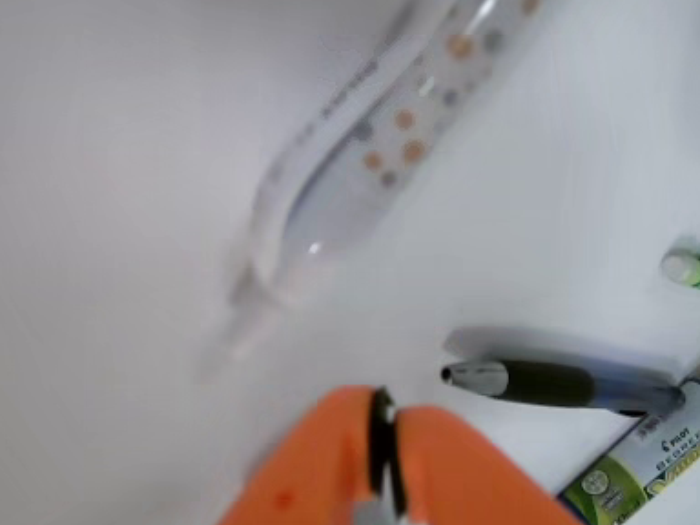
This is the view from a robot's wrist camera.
Query: Find the distance between point (319, 318) and the camera.
Result: Approximately 10.0 centimetres.
Query: Find the distance between the dark blue pen seen at (551, 380) and the camera.
Result: Approximately 13.6 centimetres.
Query: Find the distance between the white pen seen at (454, 55) and the camera.
Result: Approximately 7.3 centimetres.
Query: Find the distance between point (648, 177) and the camera.
Result: Approximately 12.6 centimetres.
